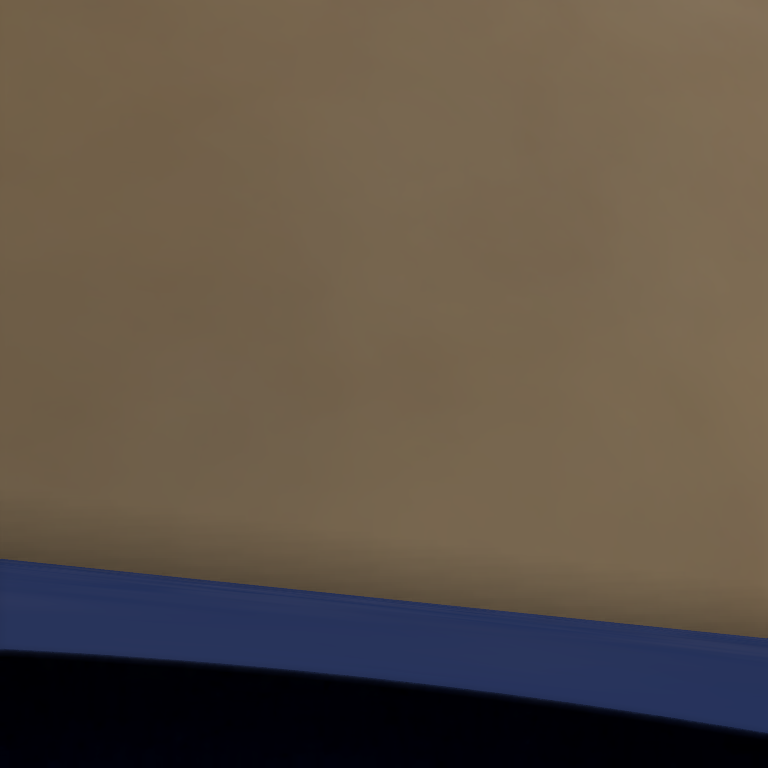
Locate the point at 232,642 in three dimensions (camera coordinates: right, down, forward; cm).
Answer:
(-0.6, 0.9, 2.4)

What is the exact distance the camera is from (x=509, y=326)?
51.5 cm

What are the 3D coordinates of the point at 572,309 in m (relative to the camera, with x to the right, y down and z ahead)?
(0.151, -0.060, 0.535)

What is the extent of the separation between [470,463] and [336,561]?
118 millimetres

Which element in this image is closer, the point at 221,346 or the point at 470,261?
the point at 221,346

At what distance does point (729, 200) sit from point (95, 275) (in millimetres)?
544

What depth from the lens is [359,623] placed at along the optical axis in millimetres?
50

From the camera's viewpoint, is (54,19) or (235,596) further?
(54,19)

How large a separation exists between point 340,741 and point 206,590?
0.166 metres

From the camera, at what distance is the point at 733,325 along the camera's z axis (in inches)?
22.60

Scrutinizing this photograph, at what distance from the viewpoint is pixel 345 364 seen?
1.548 ft

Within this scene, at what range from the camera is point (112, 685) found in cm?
30.8

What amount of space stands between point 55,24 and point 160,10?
0.076 m

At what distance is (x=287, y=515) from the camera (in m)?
0.433

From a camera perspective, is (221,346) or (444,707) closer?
(444,707)

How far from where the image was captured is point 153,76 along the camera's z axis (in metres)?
0.493

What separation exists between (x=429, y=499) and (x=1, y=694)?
273 mm

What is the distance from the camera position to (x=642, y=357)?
0.540 metres

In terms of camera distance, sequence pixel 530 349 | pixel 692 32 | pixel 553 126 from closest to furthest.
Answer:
pixel 530 349
pixel 553 126
pixel 692 32

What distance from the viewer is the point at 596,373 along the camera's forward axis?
525 mm

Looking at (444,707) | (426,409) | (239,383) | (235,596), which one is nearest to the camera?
(235,596)

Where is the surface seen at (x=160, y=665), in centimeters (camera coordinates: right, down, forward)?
(-13.1, 16.5, 39.1)

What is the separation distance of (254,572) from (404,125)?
0.363m
